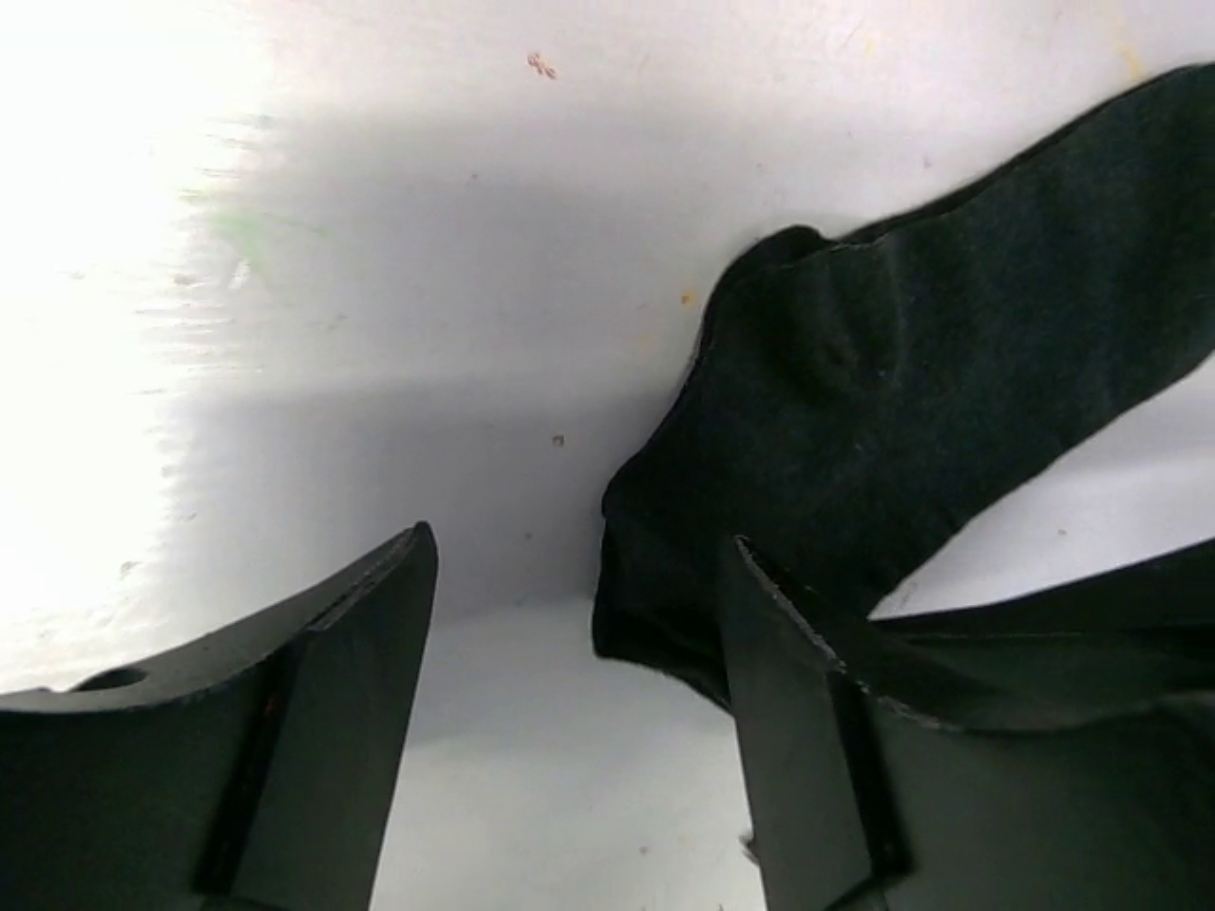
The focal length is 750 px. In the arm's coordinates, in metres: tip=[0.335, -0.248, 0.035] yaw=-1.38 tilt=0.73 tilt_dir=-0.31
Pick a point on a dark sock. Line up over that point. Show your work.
Dark sock: pixel (887, 374)
Going straight down, the gripper lands at: (539, 514)
Error right in the image ~ 0.087 m
Error up in the image ~ 0.029 m
Image right, in the arm's axes = (cos(yaw), sin(yaw)) = (cos(-1.38), sin(-1.38)) = (0.190, -0.982)
Image up, in the arm's axes = (-sin(yaw), cos(yaw)) = (0.982, 0.190)
Move = error right * image right + error up * image up = 0.087 * (0.190, -0.982) + 0.029 * (0.982, 0.190) = (0.045, -0.080) m
Goal = tip + move = (0.335, -0.248) + (0.045, -0.080) = (0.380, -0.328) m
Length of the move = sqrt(0.045**2 + (-0.080)**2) = 0.092 m
Already lined up (within 0.02 m)? 0.092 >= 0.02, so no
